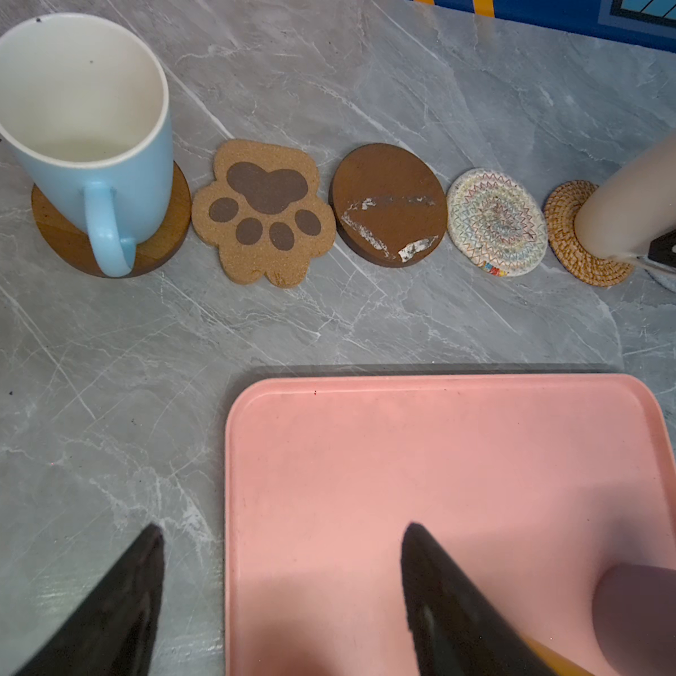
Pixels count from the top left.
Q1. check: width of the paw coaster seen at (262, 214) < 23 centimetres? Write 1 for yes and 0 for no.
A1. 1

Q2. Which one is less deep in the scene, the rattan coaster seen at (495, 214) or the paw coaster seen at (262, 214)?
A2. the paw coaster

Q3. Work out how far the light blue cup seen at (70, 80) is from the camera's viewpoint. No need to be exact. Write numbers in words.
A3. twenty-two centimetres

